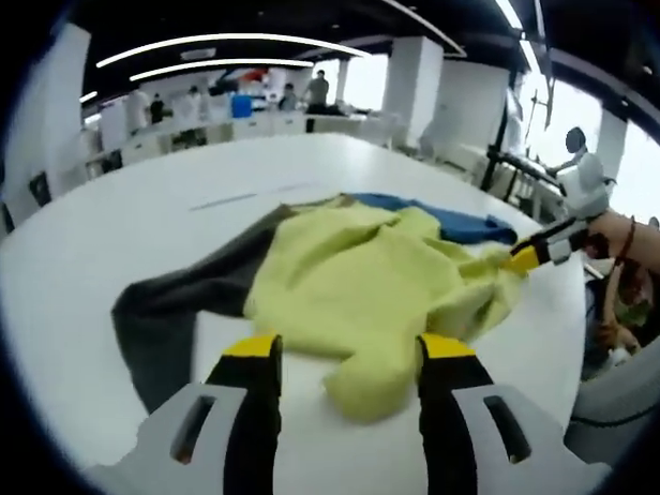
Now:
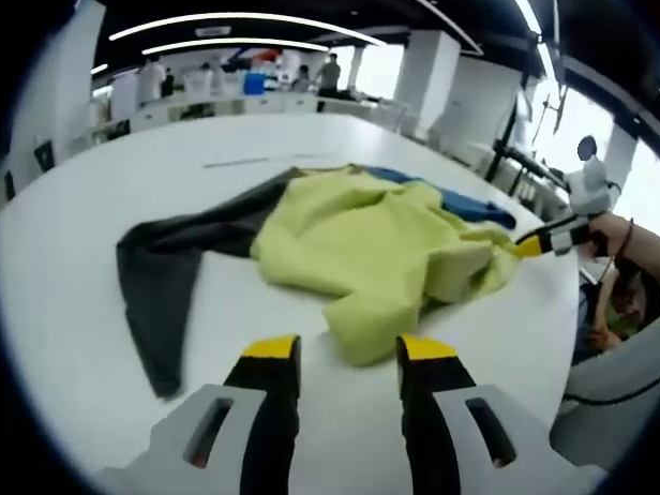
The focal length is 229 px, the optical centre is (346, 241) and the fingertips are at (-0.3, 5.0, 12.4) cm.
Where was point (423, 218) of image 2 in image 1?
[421, 253]
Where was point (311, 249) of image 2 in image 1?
[306, 304]
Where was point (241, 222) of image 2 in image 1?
[232, 277]
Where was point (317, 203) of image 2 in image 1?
[308, 248]
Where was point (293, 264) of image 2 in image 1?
[288, 323]
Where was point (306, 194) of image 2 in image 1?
[296, 239]
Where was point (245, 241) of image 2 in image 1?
[238, 300]
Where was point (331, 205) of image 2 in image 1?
[323, 248]
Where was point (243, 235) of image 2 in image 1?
[235, 293]
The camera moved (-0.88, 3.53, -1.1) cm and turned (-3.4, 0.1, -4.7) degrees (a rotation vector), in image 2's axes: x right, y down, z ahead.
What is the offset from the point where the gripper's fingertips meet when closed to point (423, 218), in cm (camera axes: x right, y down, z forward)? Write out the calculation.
In image 1: (421, 253)
Lens distortion: too large to triangulate
Estimated depth ≈ 27.9 cm
Right of the camera ≈ 9.8 cm
Down from the camera ≈ -3.0 cm
From the fingertips = (right, down, depth) − fingertips = (9.8, -3.0, 27.9) − (-0.3, 5.0, 12.4) = (10.1, -8.0, 15.5) cm
Between the fingers? no
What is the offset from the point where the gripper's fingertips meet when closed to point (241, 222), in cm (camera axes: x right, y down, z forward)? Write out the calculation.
In image 1: (232, 277)
Lens distortion: too large to triangulate
Estimated depth ≈ 22.5 cm
Right of the camera ≈ -11.2 cm
Down from the camera ≈ -2.0 cm
From the fingertips = (right, down, depth) − fingertips = (-11.2, -2.0, 22.5) − (-0.3, 5.0, 12.4) = (-10.9, -7.0, 10.1) cm
Between the fingers? no
